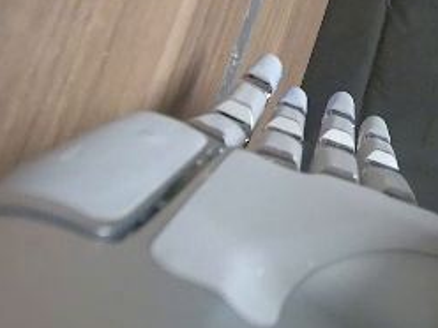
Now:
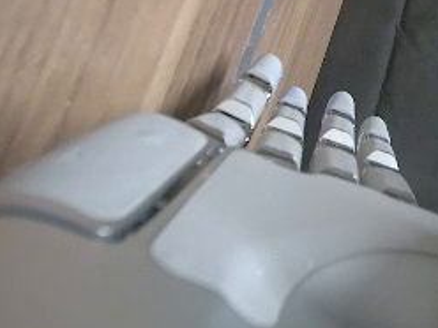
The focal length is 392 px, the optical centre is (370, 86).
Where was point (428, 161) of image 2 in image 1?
[417, 133]
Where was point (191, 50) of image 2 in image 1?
[199, 16]
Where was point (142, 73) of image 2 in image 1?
[160, 33]
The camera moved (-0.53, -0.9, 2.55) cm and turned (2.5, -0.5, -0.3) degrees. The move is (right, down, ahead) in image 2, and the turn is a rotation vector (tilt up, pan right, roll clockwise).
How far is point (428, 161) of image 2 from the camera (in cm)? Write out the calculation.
Match in image 1: (417, 133)
Lens distortion: small, but non-square pixels can throw off triangulation
Depth by eye ~ 48.2 cm
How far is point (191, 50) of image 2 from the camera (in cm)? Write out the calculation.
Match in image 1: (199, 16)
Lens distortion: small, but non-square pixels can throw off triangulation
Depth by eye ~ 16.2 cm
